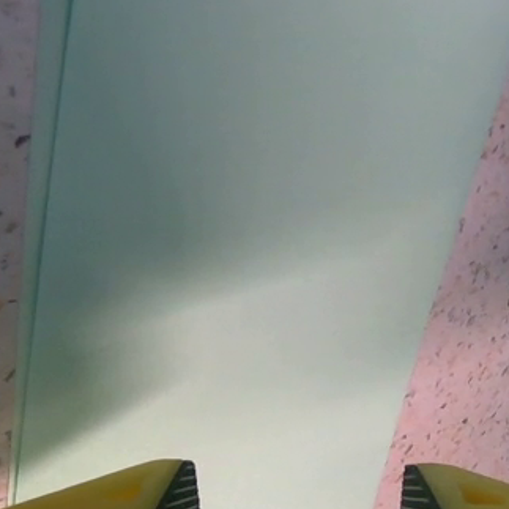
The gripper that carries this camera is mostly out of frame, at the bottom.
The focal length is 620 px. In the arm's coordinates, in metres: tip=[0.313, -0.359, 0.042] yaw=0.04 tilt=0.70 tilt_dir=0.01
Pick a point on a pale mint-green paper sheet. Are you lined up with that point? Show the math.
Pale mint-green paper sheet: at (289, 55)
Spot straight below the gripper: (197, 391)
Gap right in the picture ~ 0.021 m
Gap up in the picture ~ 0.058 m
Picture right, in the arm's axes = (cos(yaw), sin(yaw)) = (cos(0.04), sin(0.04)) = (0.999, 0.040)
Picture up, in the arm's axes = (-sin(yaw), cos(yaw)) = (-0.040, 0.999)
Move = gap right * picture right + gap up * picture up = 0.021 * (0.999, 0.040) + 0.058 * (-0.040, 0.999) = (0.019, 0.059) m
Target = tip + move = (0.313, -0.359) + (0.019, 0.059) = (0.332, -0.300) m
Length of the move = sqrt(0.019**2 + 0.059**2) = 0.062 m
Lined up (within 0.02 m)? 0.062 >= 0.02, so no
